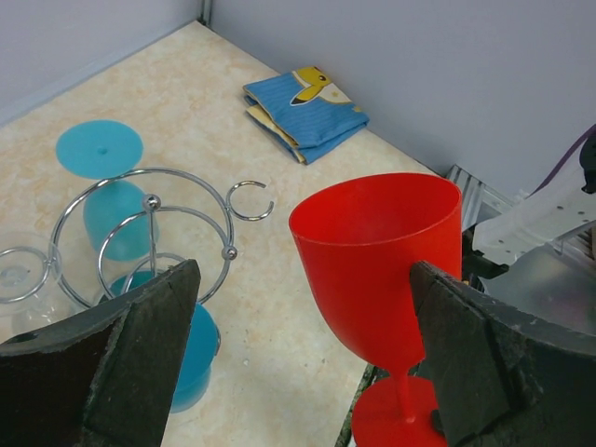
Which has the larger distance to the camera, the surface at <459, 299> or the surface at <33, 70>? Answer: surface at <33, 70>
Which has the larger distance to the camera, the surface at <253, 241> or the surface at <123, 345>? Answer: surface at <253, 241>
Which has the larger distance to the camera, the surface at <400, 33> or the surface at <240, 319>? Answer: surface at <400, 33>
